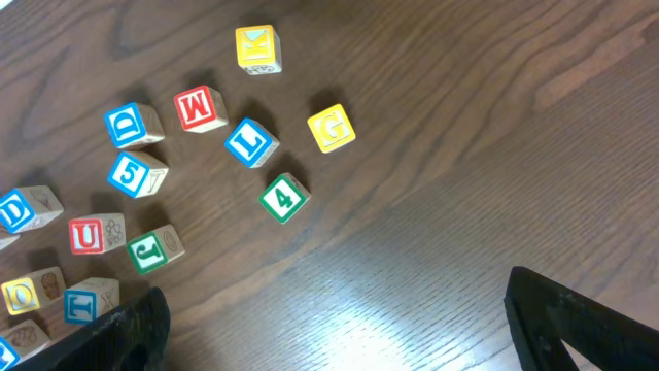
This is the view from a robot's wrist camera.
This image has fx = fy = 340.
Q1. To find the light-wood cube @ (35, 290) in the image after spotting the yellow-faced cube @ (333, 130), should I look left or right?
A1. left

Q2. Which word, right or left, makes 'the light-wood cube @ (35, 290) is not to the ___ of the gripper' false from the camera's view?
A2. left

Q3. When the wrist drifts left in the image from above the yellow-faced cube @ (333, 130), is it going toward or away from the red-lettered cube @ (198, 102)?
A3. toward

